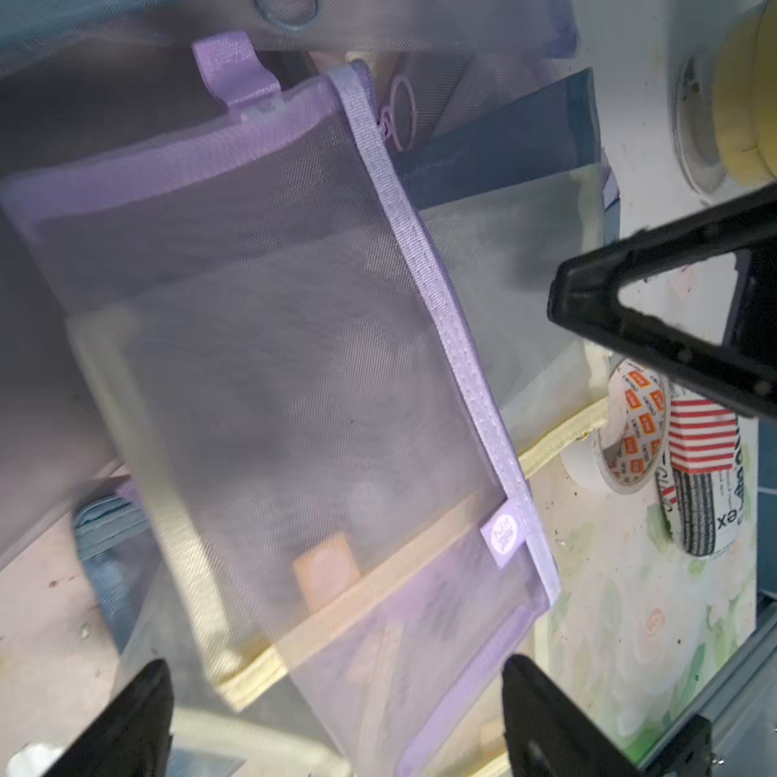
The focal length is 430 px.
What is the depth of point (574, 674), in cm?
31.6
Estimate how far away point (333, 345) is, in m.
0.137
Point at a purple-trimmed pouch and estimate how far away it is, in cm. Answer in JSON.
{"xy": [232, 249], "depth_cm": 12.6}
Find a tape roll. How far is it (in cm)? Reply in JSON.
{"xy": [630, 454], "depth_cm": 30.6}
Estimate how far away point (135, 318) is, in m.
0.117
